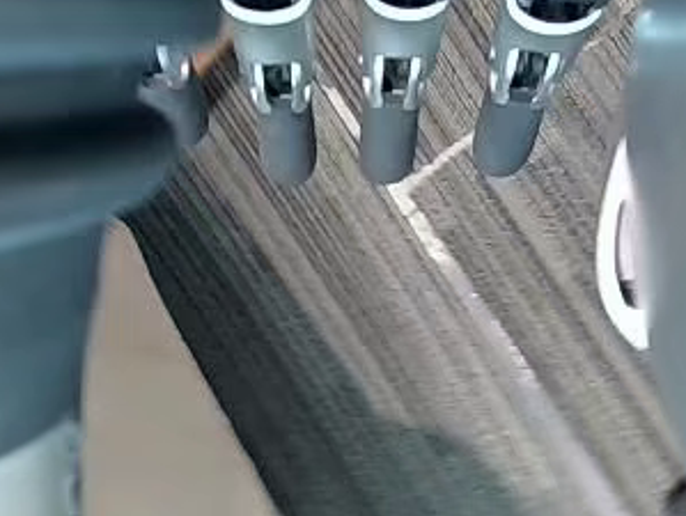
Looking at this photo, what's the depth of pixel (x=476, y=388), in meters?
0.666 m
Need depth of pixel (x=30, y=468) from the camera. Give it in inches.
2.7 in
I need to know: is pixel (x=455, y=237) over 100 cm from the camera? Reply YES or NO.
NO
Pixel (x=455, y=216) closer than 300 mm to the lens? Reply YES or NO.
NO
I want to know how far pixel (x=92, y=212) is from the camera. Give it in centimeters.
6.2 cm
